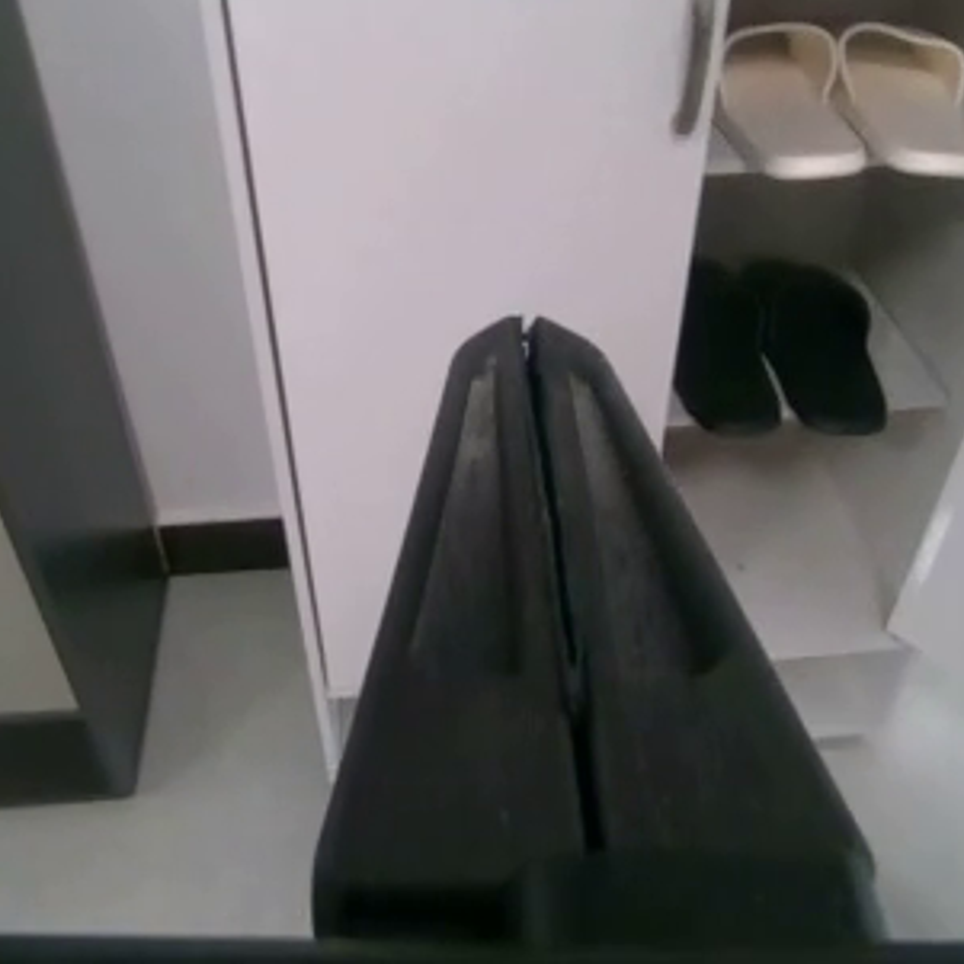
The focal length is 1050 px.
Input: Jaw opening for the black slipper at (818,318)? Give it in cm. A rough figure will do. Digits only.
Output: 8
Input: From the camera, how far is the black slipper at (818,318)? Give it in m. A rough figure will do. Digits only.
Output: 0.78
